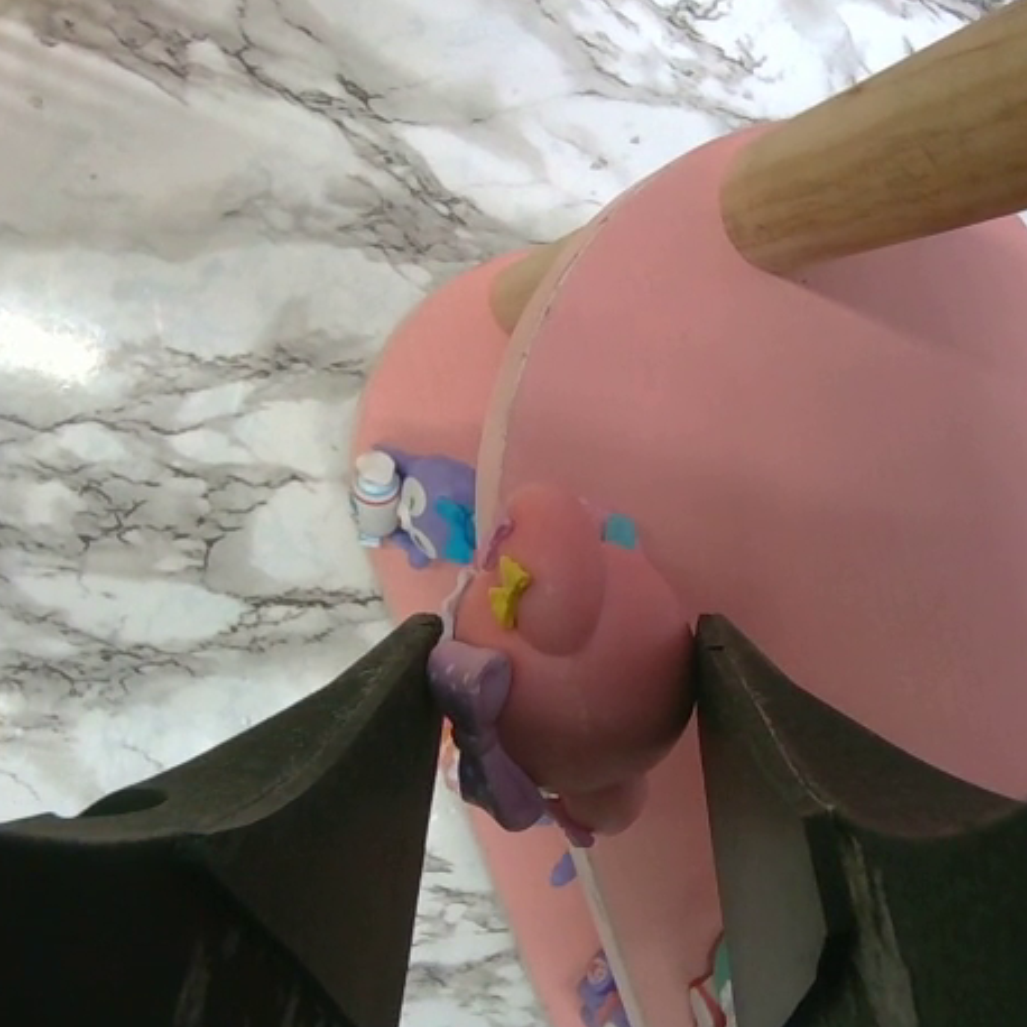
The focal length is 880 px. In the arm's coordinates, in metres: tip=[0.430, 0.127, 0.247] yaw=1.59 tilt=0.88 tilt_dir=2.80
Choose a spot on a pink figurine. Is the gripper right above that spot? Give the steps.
Pink figurine: at (561, 660)
Going straight down, the gripper lands at: (568, 634)
Offset right in the image ≈ -0.005 m
Offset up in the image ≈ -0.001 m
Image right, in the arm's axes = (cos(yaw), sin(yaw)) = (cos(1.59), sin(1.59)) = (-0.019, 1.000)
Image up, in the arm's axes = (-sin(yaw), cos(yaw)) = (-1.000, -0.019)
Move = offset right × image right + offset up × image up = -0.005 × (-0.019, 1.000) + (-0.001) × (-1.000, -0.019) = (0.001, -0.005) m
Goal = tip + move = (0.430, 0.127) + (0.001, -0.005) = (0.431, 0.122) m
Length of the move = √(0.001² + (-0.005)²) = 0.005 m
Lined up (within 0.02 m)? 0.005 < 0.02, so yes
